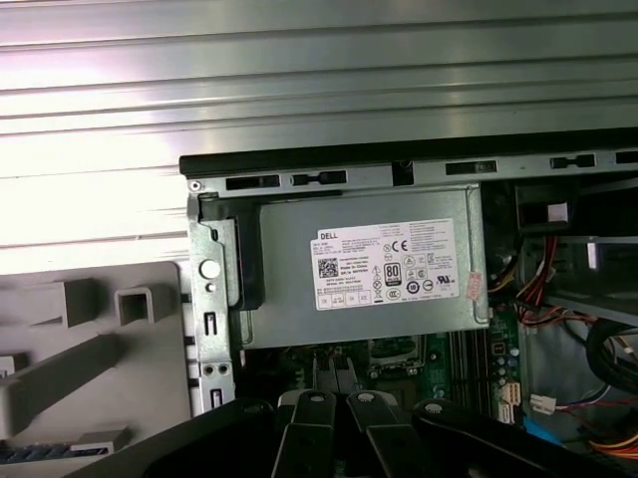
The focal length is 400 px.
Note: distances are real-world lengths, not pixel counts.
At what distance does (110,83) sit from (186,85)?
0.07 m

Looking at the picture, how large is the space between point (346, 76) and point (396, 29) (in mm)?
64

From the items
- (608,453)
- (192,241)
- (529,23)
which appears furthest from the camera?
(529,23)

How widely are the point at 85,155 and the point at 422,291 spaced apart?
1.074 ft

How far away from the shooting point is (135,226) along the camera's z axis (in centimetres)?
36.4

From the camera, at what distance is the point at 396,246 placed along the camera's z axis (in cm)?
21.2

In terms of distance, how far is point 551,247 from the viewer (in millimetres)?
317

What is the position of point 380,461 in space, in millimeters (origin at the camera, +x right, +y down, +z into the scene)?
(13, 45, 81)

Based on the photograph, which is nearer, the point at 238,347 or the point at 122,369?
the point at 238,347

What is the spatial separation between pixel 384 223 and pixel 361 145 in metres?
0.04

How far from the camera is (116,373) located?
0.36 meters

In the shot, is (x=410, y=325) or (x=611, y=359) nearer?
(x=410, y=325)

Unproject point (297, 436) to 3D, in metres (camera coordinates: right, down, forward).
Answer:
(-0.004, 0.044, 0.092)

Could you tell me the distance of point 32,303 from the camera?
35.5 cm

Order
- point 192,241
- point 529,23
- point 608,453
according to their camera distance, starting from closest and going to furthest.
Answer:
point 192,241 < point 608,453 < point 529,23

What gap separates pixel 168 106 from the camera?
1.190ft

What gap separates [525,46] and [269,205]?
32.0 centimetres

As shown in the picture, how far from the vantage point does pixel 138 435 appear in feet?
1.18

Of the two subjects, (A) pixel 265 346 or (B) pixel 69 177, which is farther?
(B) pixel 69 177

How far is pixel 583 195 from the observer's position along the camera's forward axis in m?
0.29

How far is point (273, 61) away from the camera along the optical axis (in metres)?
0.36

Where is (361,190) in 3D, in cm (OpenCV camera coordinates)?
(2.3, -2.9, 20.5)

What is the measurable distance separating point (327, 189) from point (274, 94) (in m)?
0.20
